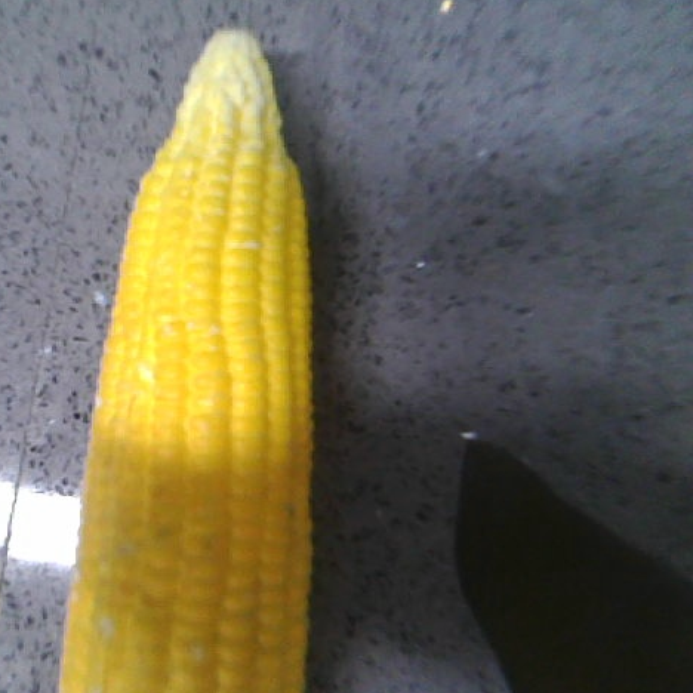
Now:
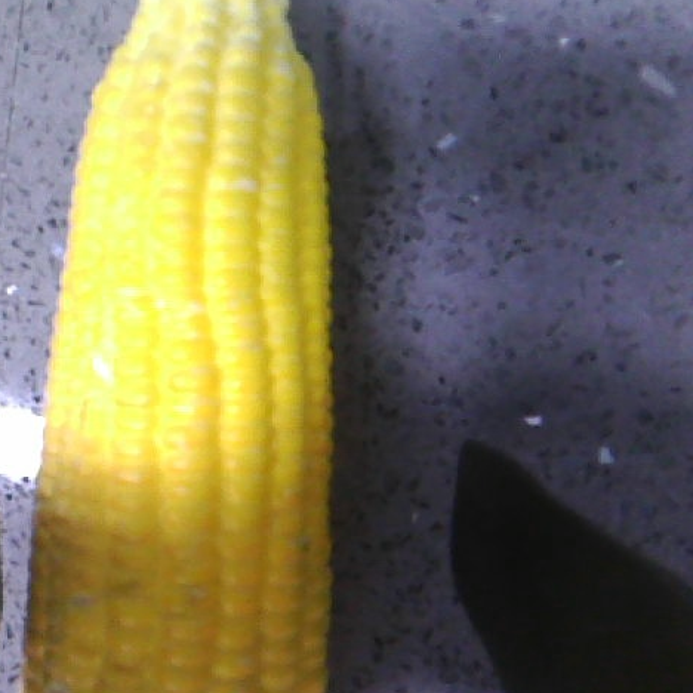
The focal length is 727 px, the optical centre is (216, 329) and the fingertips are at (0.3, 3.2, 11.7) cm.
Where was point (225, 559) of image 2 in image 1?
[233, 517]
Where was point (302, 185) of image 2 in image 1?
[291, 247]
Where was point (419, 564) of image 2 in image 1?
[383, 553]
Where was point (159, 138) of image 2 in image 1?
[191, 211]
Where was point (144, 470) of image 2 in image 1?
[175, 447]
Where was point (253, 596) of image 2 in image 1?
[254, 547]
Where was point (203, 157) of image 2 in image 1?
[222, 225]
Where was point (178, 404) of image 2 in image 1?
[201, 399]
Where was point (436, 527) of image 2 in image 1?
[395, 522]
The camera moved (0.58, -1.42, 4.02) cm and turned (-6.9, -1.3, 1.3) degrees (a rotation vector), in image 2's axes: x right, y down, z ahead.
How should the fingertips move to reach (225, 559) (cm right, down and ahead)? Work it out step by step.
In image 1: (233, 517)
Lens distortion: small
Without the rotation = (233, 517) rotated by (6.9, 1.3, -1.3) degrees = (252, 426)
Shift in y = 426 - 559 = -133 px
Pixels from centre = 426 - 329 = 97 px
Depth = (focal length · move down - pixels from centre · move ahead) / shift = (727 · (-1.42) - 97 · 4.02) / (-133) = (-1032.34 - 389.94) / (-133) = -1422.28 / (-133) = 10.7 cm
Right of the camera = (x - centre x) · depth / focal length = (225 - 216) · 10.7 / 727 = 0.1 cm
Down from the camera = (y - centre y) · depth / focal length = (559 - 329) · 10.7 / 727 = 3.4 cm
From the fingertips = (right, down, depth) - fingertips = (0.1, 3.4, 10.7) - (0.3, 3.2, 11.7) = (-0.2, 0.2, -1.0) cm
Between the fingers? yes
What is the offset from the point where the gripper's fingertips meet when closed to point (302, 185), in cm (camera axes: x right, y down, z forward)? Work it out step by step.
In image 1: (291, 247)
Lens distortion: small
Without the rotation = (291, 247) rotated by (6.9, 1.3, -1.3) degrees = (307, 154)
Shift in y = 154 - 185 = -31 px
Pixels from centre = 154 - 329 = -175 px
Depth = (focal length · move down - pixels from centre · move ahead) / shift = (727 · (-1.42) - (-175) · 4.02) / (-31) = (-1032.34 - (-703.5)) / (-31) = -328.84 / (-31) = 10.6 cm
Right of the camera = (x - centre x) · depth / focal length = (302 - 216) · 10.6 / 727 = 1.3 cm
Down from the camera = (y - centre y) · depth / focal length = (185 - 329) · 10.6 / 727 = -2.1 cm
From the fingertips = (right, down, depth) - fingertips = (1.3, -2.1, 10.6) - (0.3, 3.2, 11.7) = (1.0, -5.3, -1.1) cm
Between the fingers? no
